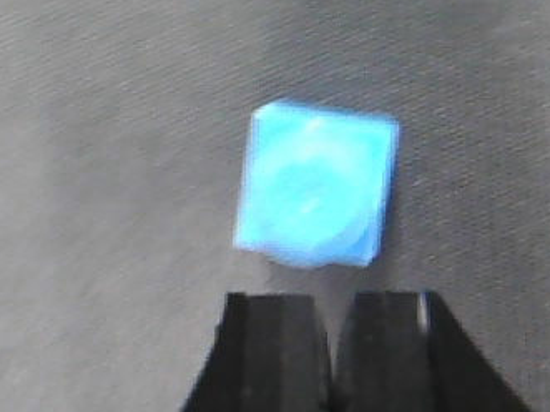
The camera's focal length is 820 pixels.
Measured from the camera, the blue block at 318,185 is 17.6 cm away.
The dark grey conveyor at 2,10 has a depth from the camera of 21.7 cm.
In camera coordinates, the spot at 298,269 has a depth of 21.9 cm.
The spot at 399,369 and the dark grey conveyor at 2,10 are 16.2 cm apart.
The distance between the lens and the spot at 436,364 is 9.6 cm.
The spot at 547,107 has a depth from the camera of 20.6 cm.
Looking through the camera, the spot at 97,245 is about 22.4 cm away.
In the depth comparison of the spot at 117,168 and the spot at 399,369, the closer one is the spot at 399,369.
